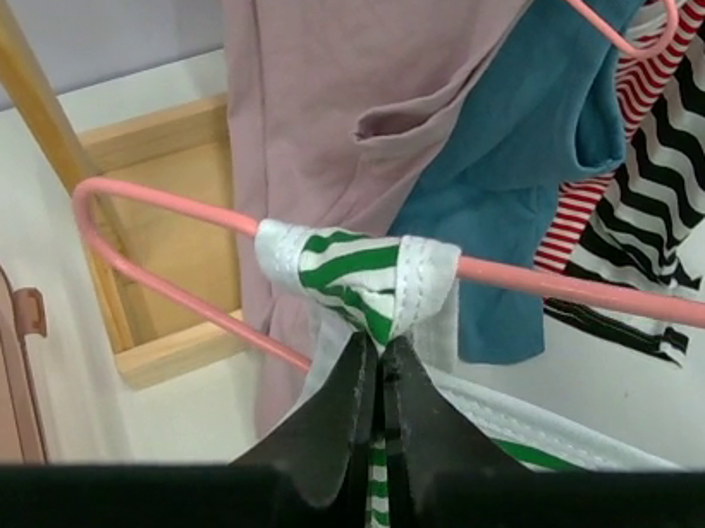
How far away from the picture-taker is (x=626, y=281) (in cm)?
61.9

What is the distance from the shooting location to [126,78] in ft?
2.39

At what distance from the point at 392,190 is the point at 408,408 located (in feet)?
1.32

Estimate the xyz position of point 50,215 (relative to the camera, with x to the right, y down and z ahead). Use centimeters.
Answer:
(-28.3, -4.5, 64.7)

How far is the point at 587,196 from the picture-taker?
1.866 ft

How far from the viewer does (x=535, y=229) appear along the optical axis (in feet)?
1.86

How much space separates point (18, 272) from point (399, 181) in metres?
0.36

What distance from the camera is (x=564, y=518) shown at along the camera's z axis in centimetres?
3.2

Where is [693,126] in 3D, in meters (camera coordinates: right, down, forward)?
(0.237, -0.096, 0.451)

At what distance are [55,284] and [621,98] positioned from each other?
49.5cm

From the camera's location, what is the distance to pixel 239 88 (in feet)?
1.80

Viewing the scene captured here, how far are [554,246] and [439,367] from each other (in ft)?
1.49

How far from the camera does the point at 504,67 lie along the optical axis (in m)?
0.41

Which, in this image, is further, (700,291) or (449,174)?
(700,291)

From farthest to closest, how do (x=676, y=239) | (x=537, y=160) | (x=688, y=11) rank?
1. (x=676, y=239)
2. (x=537, y=160)
3. (x=688, y=11)

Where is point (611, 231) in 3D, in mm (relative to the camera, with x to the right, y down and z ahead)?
(229, -29, 580)

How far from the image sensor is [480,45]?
14.00 inches

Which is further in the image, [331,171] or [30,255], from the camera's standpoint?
[30,255]

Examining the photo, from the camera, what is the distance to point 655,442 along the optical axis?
0.56 meters

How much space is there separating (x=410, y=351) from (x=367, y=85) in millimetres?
356

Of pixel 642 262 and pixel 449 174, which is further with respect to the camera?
pixel 642 262

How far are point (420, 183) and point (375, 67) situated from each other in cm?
12.5

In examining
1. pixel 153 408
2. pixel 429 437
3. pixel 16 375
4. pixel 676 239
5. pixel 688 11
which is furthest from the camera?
pixel 153 408
